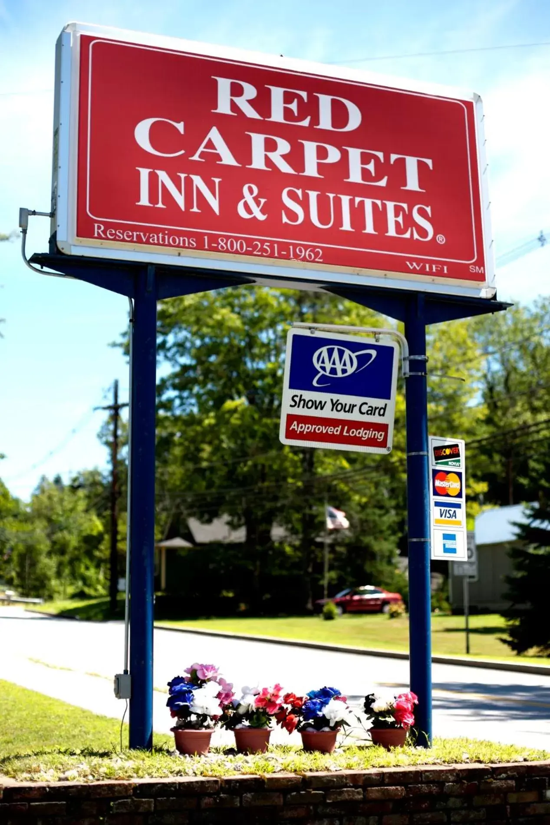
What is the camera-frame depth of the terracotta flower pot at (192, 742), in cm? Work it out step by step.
Edge pixels: (172, 730), (213, 731)
Physical size across the line of sight ≈ 26.0 cm
Size in the image = sqrt((213 - 172)^2 + (731 - 730)^2) = 41 px
Focal length ≈ 1010 px
Depth = focal length * physical size / size in the image = 1010 * 26.0 / 41 = 640.5 cm
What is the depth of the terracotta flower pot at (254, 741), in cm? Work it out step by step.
Edge pixels: (233, 732), (271, 732)
Physical size across the line of sight ≈ 24.1 cm
Size in the image = 271 - 233 = 38 px
Depth = focal length * physical size / size in the image = 1010 * 24.1 / 38 = 640.6 cm
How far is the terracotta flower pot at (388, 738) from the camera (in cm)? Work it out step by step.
Edge pixels: (369, 733), (407, 733)
Physical size across the line of sight ≈ 26.0 cm
Size in the image = 407 - 369 = 38 px
Depth = focal length * physical size / size in the image = 1010 * 26.0 / 38 = 691.1 cm
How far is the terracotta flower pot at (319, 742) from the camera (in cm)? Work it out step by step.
Edge pixels: (300, 732), (338, 732)
Physical size across the line of sight ≈ 25.2 cm
Size in the image = 338 - 300 = 38 px
Depth = focal length * physical size / size in the image = 1010 * 25.2 / 38 = 669.8 cm
